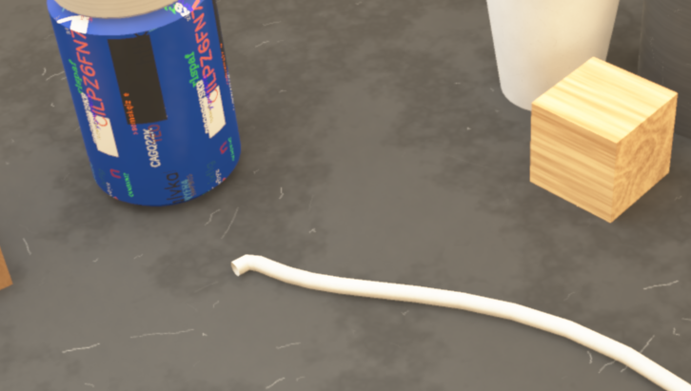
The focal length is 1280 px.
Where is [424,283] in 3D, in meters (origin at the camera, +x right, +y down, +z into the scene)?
(0.034, 0.038, 0.551)

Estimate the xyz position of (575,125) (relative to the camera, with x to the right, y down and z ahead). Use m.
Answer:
(0.100, -0.031, 0.554)

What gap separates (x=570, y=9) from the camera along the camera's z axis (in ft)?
1.920

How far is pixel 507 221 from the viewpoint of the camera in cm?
57.7

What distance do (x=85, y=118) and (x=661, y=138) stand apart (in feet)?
0.851

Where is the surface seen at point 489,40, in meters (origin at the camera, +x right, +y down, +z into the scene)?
(0.078, -0.084, 0.687)

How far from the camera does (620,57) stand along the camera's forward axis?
0.666 metres

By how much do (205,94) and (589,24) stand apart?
0.597ft

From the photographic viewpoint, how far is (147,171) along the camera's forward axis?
22.93 inches

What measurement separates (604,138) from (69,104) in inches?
11.33

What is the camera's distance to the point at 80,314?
553 millimetres

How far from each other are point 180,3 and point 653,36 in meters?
0.222

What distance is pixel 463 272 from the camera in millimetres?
554

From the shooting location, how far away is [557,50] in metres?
0.604

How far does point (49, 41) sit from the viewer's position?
721 mm

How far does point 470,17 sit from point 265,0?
12.0 cm

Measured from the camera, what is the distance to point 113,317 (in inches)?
21.67
